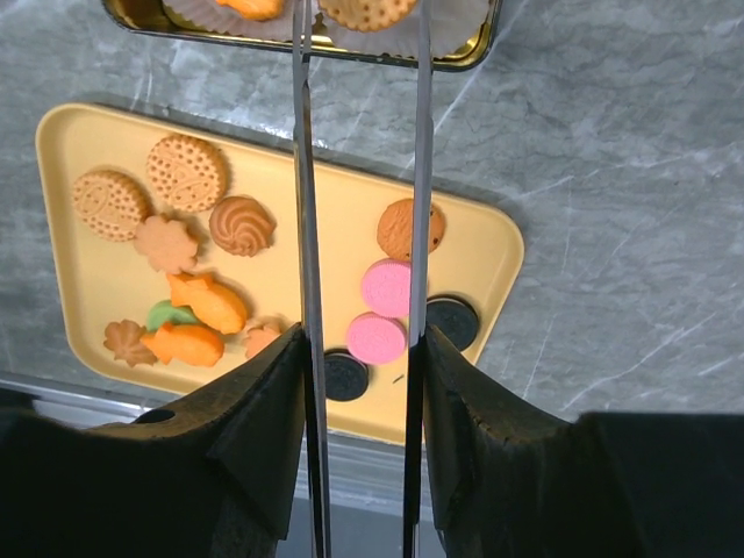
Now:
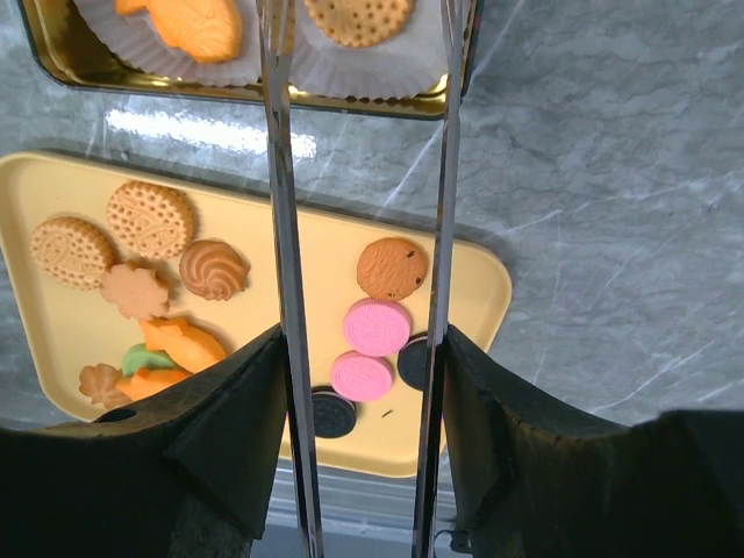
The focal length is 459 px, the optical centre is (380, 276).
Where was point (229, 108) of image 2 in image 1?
[267, 68]
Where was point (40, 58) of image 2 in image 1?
[106, 5]
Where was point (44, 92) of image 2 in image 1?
[96, 48]
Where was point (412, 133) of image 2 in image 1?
[435, 96]
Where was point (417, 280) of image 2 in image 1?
[435, 241]
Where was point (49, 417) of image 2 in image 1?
[71, 376]
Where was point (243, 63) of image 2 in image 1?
[284, 22]
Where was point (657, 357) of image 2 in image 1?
[660, 328]
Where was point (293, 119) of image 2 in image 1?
[326, 80]
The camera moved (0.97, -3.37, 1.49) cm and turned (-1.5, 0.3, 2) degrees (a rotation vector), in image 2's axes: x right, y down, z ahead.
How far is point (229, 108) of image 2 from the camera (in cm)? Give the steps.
Match in image 1: (267, 68)
Lens distortion: small
Corrected for the turn = (267, 68) rotated by (1.5, -0.3, -2) degrees = (256, 57)
Parallax in y = 57 - 108 = -51 px
Pixels from centre = 57 - 276 = -219 px
Depth = (focal length · move down - pixels from centre · move ahead) / parallax = (459 · (-3.37) - (-219) · 1.49) / (-51) = (-1546.83 - (-326.31)) / (-51) = -1220.52 / (-51) = 23.9 cm
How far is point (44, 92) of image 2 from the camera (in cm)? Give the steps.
Match in image 1: (96, 48)
Lens distortion: small
Corrected for the turn = (96, 48) rotated by (1.5, -0.3, -2) degrees = (81, 42)
Parallax in y = 42 - 92 = -50 px
Pixels from centre = 42 - 276 = -234 px
Depth = (focal length · move down - pixels from centre · move ahead) / parallax = (459 · (-3.37) - (-234) · 1.49) / (-50) = (-1546.83 - (-348.66)) / (-50) = -1198.17 / (-50) = 24.0 cm
